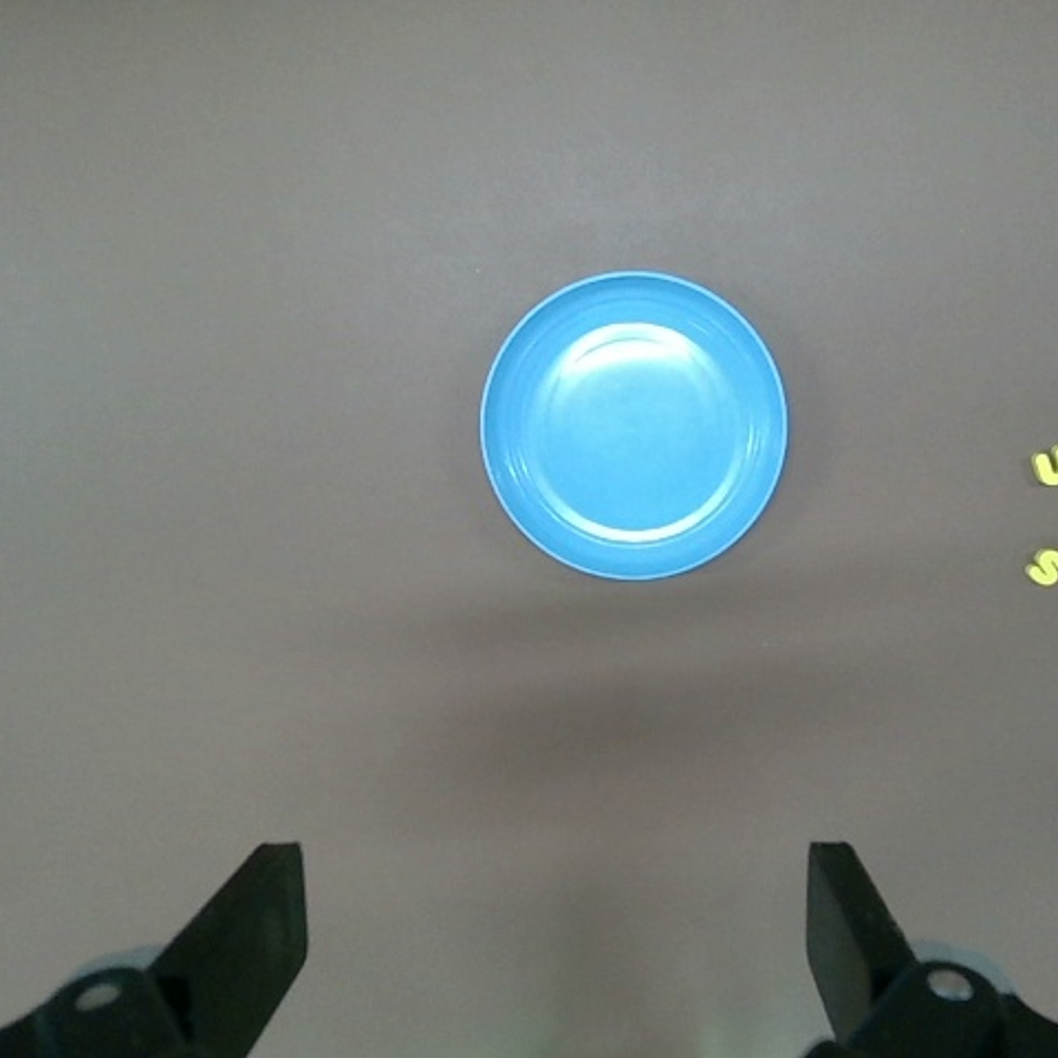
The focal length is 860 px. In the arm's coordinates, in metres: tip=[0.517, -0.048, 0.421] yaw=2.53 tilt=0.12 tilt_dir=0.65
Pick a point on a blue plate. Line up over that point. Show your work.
Blue plate: at (633, 424)
Spot straight below the gripper: (620, 506)
Offset right in the picture ≈ 0.010 m
Offset up in the picture ≈ 0.055 m
Picture right, in the arm's axes = (cos(yaw), sin(yaw)) = (cos(2.53), sin(2.53)) = (-0.819, 0.574)
Picture up, in the arm's axes = (-sin(yaw), cos(yaw)) = (-0.574, -0.819)
Move = offset right * picture right + offset up * picture up = 0.010 * (-0.819, 0.574) + 0.055 * (-0.574, -0.819) = (-0.040, -0.039) m
New position = tip + move = (0.517, -0.048) + (-0.040, -0.039) = (0.477, -0.087) m
Length of the move = sqrt((-0.040)^2 + (-0.039)^2) = 0.056 m
Already lined up (within 0.02 m)? 0.056 >= 0.02, so no
